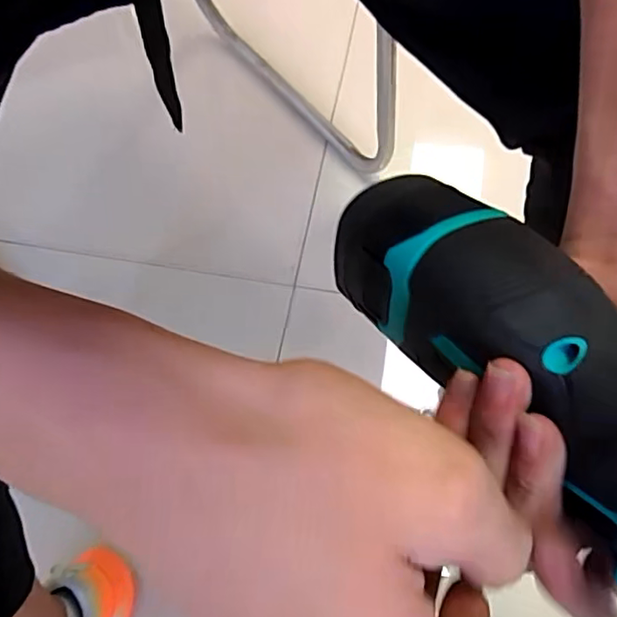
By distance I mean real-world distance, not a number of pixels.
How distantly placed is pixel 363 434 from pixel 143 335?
0.164 ft

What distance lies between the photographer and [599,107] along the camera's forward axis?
0.697 feet

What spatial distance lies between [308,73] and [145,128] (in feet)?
1.105

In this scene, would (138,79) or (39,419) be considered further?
(138,79)

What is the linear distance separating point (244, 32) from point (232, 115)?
168 mm

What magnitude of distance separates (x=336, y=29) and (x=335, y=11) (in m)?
0.027

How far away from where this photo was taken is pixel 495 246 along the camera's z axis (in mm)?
180

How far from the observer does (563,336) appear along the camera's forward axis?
15.3cm

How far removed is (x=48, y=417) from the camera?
111 mm

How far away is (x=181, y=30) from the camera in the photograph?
980 millimetres

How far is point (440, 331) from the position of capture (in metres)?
0.179

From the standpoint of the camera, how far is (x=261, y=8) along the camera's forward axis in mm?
1061

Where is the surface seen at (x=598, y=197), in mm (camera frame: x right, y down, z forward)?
(101, -37, 202)

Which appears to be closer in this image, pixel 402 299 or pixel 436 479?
pixel 436 479

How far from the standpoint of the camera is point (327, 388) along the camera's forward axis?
121mm

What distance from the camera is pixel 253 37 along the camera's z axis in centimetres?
106.4

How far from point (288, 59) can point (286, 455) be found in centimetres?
106.1

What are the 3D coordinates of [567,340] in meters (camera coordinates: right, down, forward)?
(0.070, 0.009, 0.152)

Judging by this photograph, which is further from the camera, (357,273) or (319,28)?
(319,28)

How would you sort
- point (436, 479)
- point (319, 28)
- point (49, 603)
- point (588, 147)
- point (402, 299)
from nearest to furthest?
point (436, 479)
point (402, 299)
point (588, 147)
point (49, 603)
point (319, 28)

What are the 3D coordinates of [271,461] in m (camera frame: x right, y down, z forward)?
(-0.008, 0.032, 0.113)

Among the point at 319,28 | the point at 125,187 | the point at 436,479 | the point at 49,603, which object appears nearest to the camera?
the point at 436,479
